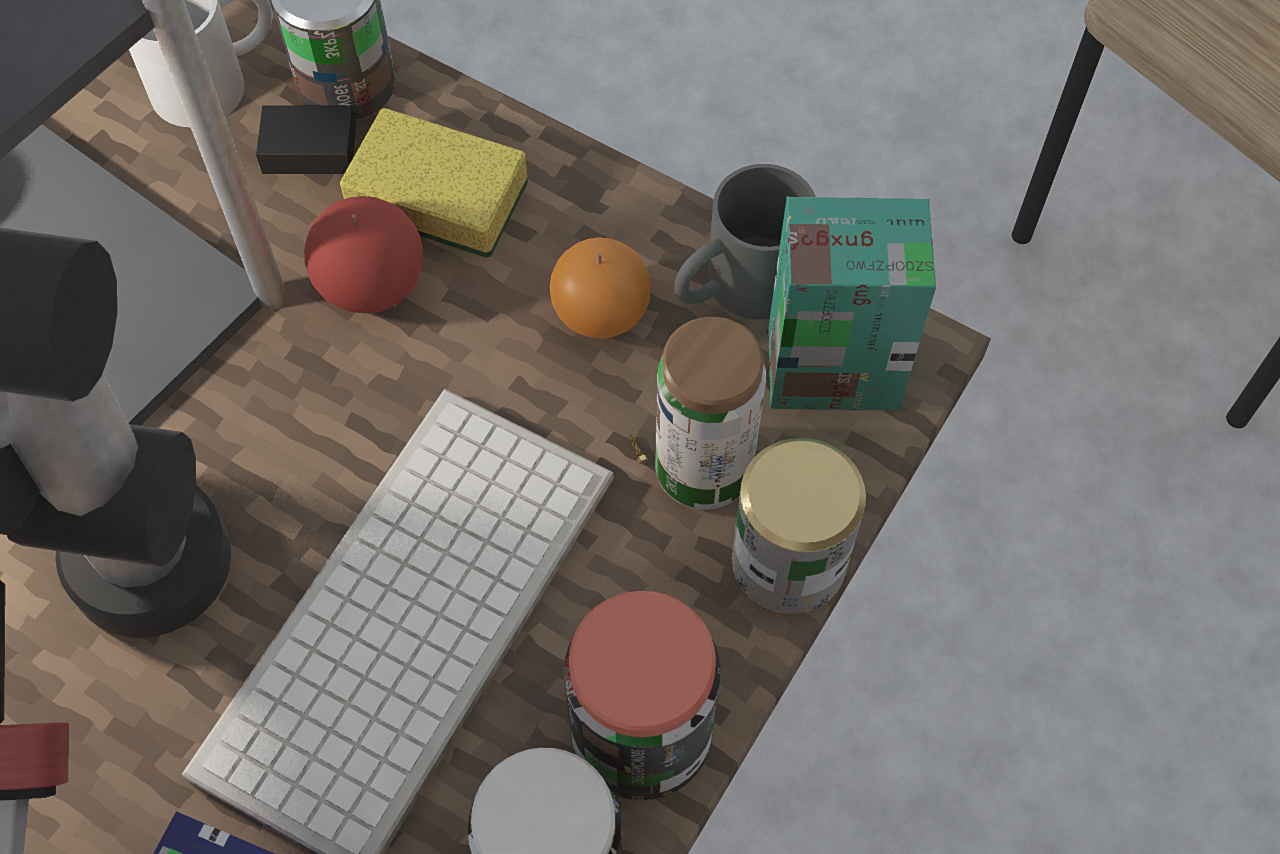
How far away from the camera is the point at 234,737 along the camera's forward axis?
1008 millimetres

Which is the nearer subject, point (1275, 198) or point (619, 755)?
point (619, 755)

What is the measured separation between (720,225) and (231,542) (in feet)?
1.248

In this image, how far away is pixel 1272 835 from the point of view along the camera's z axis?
6.324 ft

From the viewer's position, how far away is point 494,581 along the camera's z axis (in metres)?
1.058

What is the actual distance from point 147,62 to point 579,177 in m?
0.315

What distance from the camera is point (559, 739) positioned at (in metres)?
1.026

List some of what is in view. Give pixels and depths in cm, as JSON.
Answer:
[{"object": "keyboard", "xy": [400, 632], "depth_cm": 103.9}, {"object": "can", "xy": [338, 52], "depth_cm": 116.7}]

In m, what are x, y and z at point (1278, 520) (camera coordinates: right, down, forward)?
(0.808, 0.118, 2.109)

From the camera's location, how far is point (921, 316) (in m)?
1.020

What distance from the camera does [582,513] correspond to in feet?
3.543

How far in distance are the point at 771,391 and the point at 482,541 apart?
0.721ft

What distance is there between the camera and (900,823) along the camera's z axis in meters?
1.933

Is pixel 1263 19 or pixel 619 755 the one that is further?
pixel 1263 19

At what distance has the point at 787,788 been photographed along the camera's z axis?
1951mm

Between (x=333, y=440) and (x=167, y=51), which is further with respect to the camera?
(x=333, y=440)

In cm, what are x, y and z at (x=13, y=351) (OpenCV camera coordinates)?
(-29.4, -3.5, 78.1)

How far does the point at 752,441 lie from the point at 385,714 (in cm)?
28.0
